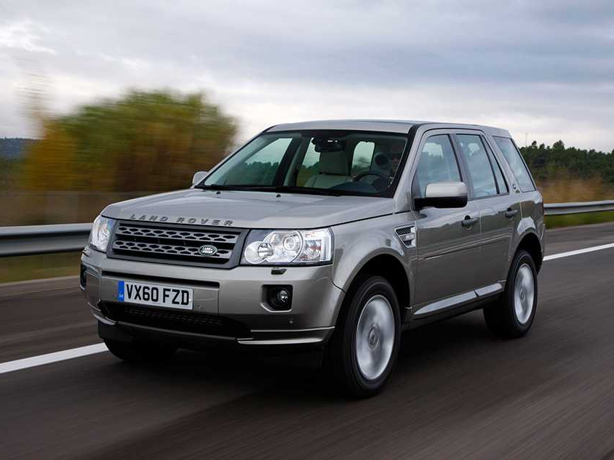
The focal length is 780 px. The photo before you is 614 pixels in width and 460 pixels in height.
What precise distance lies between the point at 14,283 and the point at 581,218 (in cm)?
1544

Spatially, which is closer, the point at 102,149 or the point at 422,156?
the point at 422,156

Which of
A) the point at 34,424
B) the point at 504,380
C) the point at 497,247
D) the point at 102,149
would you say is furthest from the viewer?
the point at 102,149

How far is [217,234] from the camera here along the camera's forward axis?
433cm

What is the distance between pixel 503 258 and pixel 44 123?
757 cm

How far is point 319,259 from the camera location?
430cm

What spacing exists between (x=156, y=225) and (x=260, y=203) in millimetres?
644

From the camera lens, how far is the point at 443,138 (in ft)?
19.5

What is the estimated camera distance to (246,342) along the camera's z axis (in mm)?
4320

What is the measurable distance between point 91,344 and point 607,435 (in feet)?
12.0

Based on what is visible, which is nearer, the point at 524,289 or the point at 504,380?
the point at 504,380

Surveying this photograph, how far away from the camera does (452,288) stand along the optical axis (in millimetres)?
5617

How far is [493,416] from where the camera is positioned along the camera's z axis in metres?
4.42

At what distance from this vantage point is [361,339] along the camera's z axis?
15.3 feet

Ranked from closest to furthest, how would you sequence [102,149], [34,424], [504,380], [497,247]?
[34,424] < [504,380] < [497,247] < [102,149]

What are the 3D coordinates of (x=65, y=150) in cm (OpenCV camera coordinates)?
(-351, -115, 1140)

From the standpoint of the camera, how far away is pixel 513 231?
6496 millimetres

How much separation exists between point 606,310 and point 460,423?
418 centimetres

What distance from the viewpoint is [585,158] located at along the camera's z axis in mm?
25453

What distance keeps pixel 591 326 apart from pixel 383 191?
3.04 meters

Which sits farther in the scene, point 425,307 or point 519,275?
point 519,275

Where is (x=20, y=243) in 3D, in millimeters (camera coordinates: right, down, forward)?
(-2950, 142, 8070)

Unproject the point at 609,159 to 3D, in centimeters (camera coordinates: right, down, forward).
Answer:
(984, -229, 2544)
